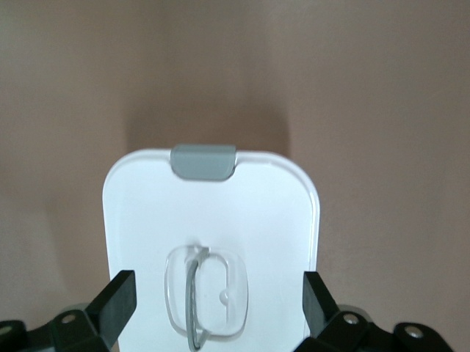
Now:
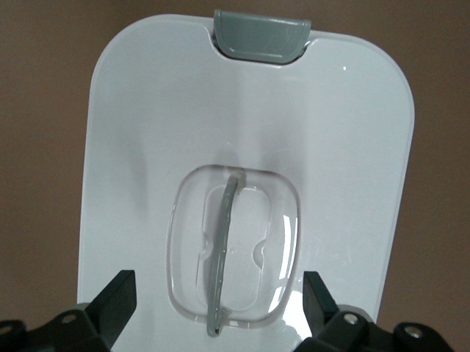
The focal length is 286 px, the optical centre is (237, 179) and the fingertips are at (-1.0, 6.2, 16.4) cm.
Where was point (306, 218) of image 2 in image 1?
[250, 274]
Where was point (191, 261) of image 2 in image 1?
[181, 301]
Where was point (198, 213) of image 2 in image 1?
[181, 274]
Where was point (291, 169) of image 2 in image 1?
[237, 245]
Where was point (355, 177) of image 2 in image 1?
[279, 248]
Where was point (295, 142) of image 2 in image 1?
[237, 228]
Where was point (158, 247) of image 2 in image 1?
[159, 294]
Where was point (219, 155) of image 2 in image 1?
[188, 239]
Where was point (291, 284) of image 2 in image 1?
[247, 315]
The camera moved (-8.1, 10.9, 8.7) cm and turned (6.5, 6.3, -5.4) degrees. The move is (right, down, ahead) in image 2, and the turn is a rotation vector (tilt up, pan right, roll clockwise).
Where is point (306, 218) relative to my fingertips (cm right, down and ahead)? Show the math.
Same point in image 1: (250, 274)
Lens distortion: small
Without the rotation = (250, 274) rotated by (-6.5, -6.3, 5.4) degrees = (207, 311)
Disparity in x = 207 - 306 = -99 px
Pixels from centre = 207 - 237 = -30 px
Depth = (focal length · move right - pixels from centre · move ahead) / disparity = (286 · (-8.1) - (-30) · 8.7) / (-99) = (-2316.6 - (-261)) / (-99) = -2055.6 / (-99) = 20.8 cm
Right of the camera = (x - centre x) · depth / focal length = (306 - 237) · 20.8 / 286 = 5.0 cm
Down from the camera = (y - centre y) · depth / focal length = (218 - 179) · 20.8 / 286 = 2.8 cm
Offset = (right, down, depth) - fingertips = (5.0, 2.8, 20.8) - (-1.0, 6.2, 16.4) = (6.0, -3.4, 4.4) cm
Between the fingers? no
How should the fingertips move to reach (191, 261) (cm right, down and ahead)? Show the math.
Same point in image 1: (181, 301)
Lens distortion: small
Without the rotation = (181, 301) rotated by (-6.5, -6.3, 5.4) degrees = (129, 338)
Disparity in y = 338 - 261 = 77 px
Pixels from centre = 338 - 179 = 159 px
Depth = (focal length · move down - pixels from centre · move ahead) / disparity = (286 · 10.9 - 159 · 8.7) / 77 = (3117.4 - 1383.3) / 77 = 1734.1 / 77 = 22.5 cm
Right of the camera = (x - centre x) · depth / focal length = (191 - 237) · 22.5 / 286 = -3.6 cm
Down from the camera = (y - centre y) · depth / focal length = (261 - 179) · 22.5 / 286 = 6.5 cm
Offset = (right, down, depth) - fingertips = (-3.6, 6.5, 22.5) - (-1.0, 6.2, 16.4) = (-2.6, 0.3, 6.1) cm
Between the fingers? no
